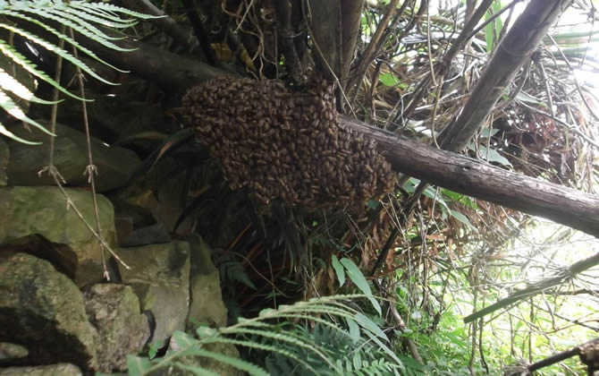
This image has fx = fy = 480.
physical length of the twig at (90, 162): 39 centimetres
the twig at (90, 162) camera depth: 73 centimetres
distance camera to the rock at (68, 160): 92 centimetres
